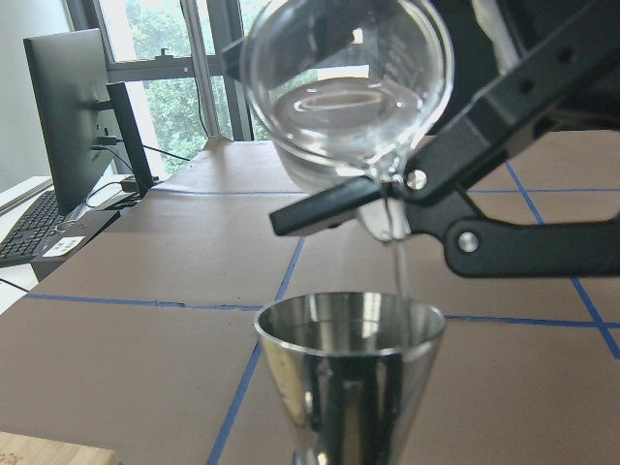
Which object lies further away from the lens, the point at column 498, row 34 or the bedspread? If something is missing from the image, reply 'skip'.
skip

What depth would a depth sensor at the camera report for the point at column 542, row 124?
Roughly 0.114 metres.

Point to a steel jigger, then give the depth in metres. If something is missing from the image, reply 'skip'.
column 350, row 377, 0.175 metres

